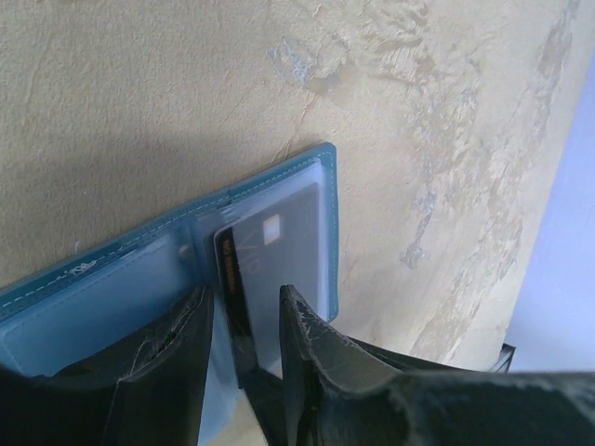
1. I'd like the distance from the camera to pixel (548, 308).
58.6 cm
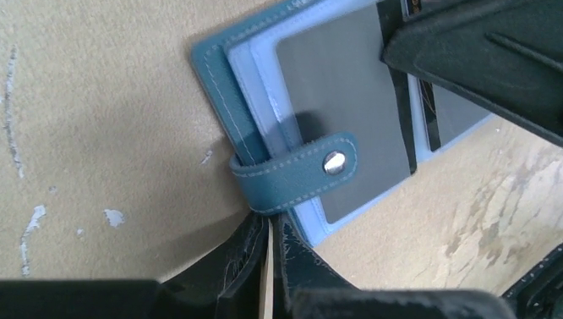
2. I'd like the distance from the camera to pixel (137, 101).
11.4 cm
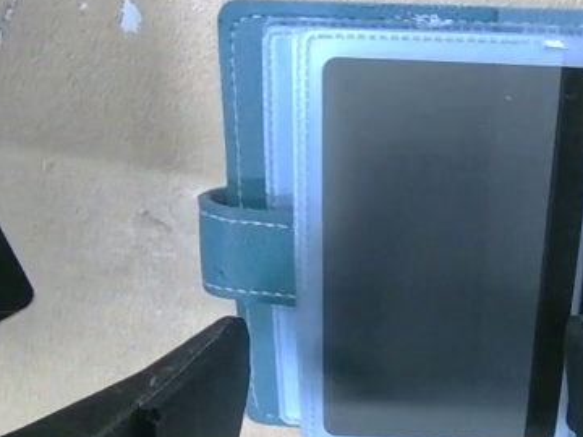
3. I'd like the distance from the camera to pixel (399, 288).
14.8 cm
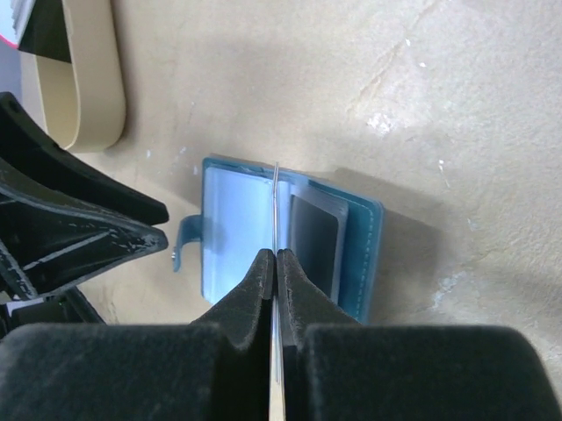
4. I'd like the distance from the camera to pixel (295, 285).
10.3 cm
